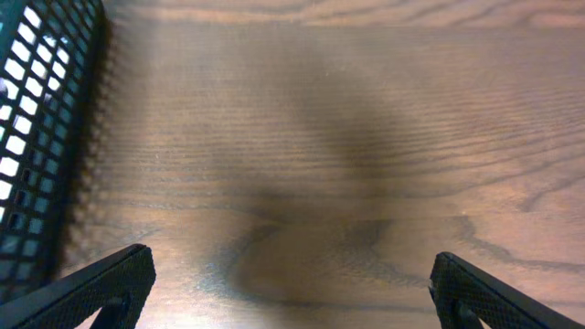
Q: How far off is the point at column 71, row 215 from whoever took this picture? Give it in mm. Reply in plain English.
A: That's 196 millimeters.
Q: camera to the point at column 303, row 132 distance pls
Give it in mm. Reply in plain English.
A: Somewhere near 229 millimeters.
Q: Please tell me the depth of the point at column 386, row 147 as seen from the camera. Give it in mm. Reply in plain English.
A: I'd say 228 millimeters.
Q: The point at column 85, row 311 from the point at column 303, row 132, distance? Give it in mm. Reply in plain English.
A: Estimated: 181 millimeters.
